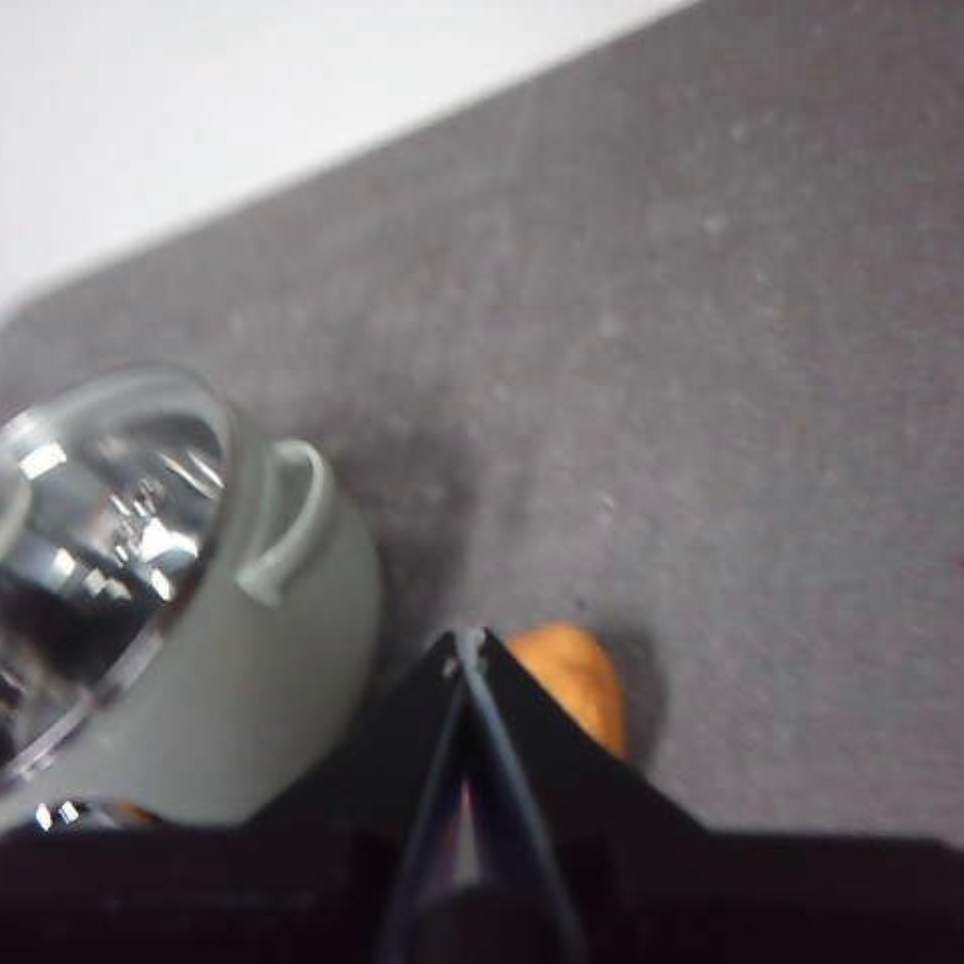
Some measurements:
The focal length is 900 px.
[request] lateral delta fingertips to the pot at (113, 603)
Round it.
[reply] 8in to the left
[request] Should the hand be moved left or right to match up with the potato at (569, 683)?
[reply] Right
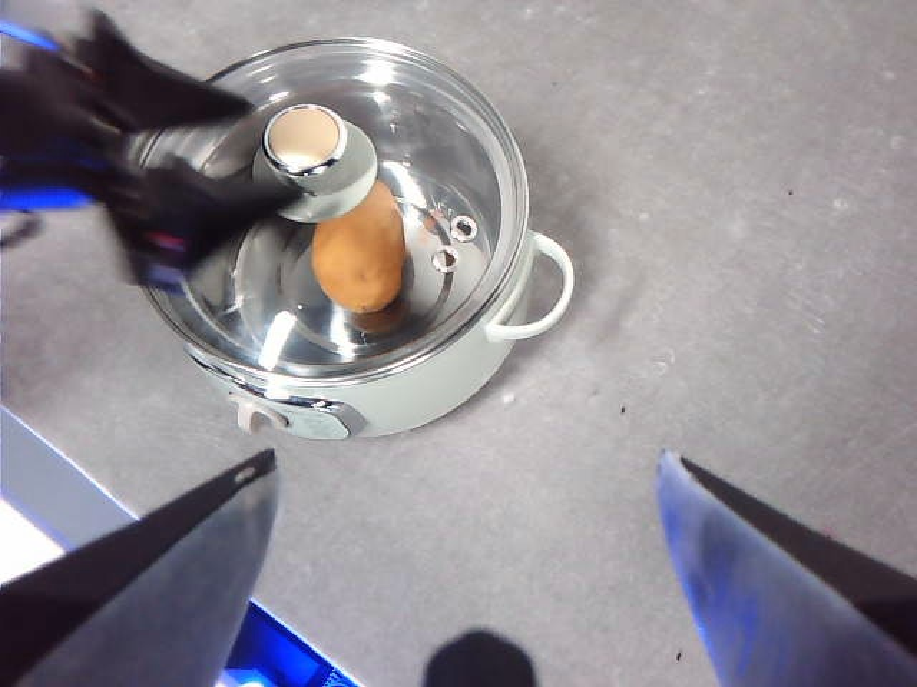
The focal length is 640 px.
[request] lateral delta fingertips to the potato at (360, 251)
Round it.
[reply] 3in to the left
